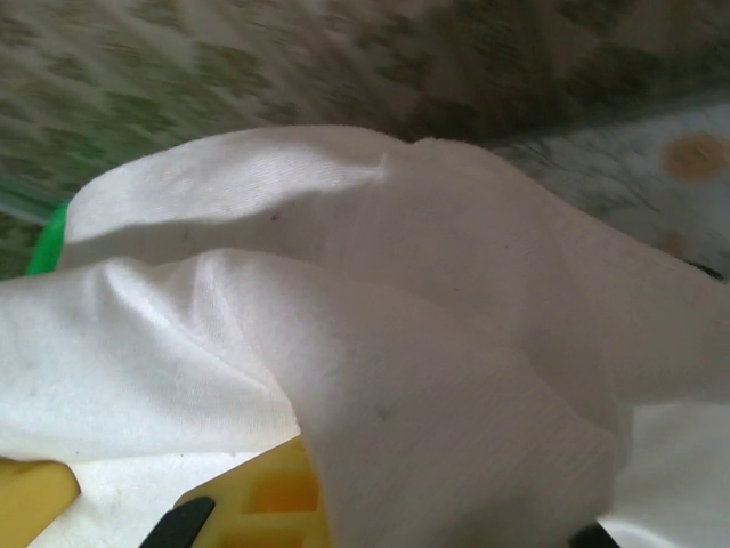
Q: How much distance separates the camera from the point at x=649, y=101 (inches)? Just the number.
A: 13.8
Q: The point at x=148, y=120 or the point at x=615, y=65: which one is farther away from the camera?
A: point at x=148, y=120
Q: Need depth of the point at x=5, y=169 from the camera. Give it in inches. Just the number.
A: 24.7
